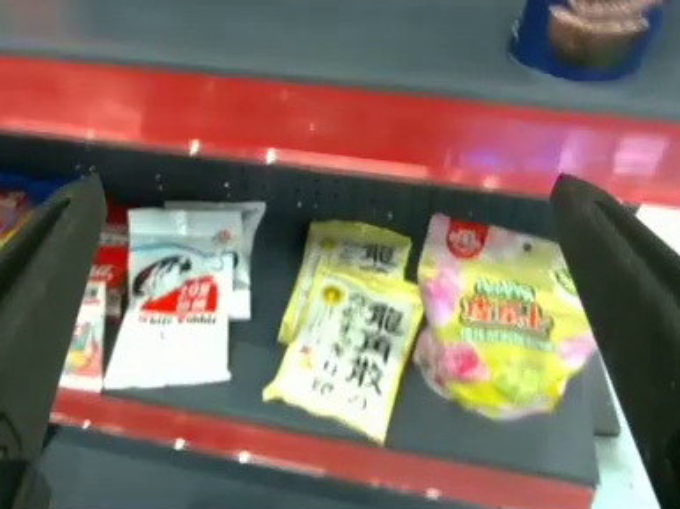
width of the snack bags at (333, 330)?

4.9 in

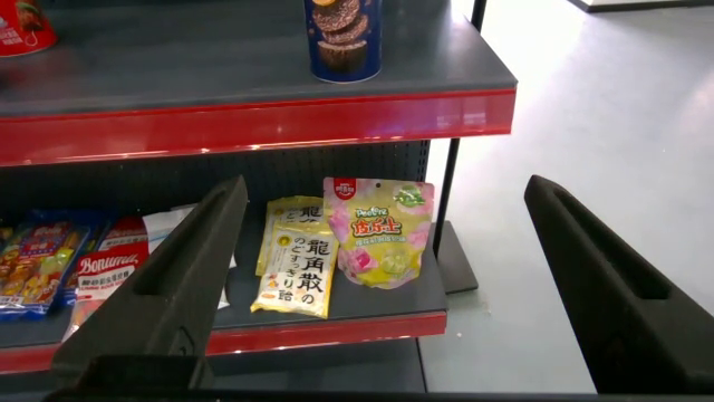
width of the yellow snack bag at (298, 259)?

4.8 in

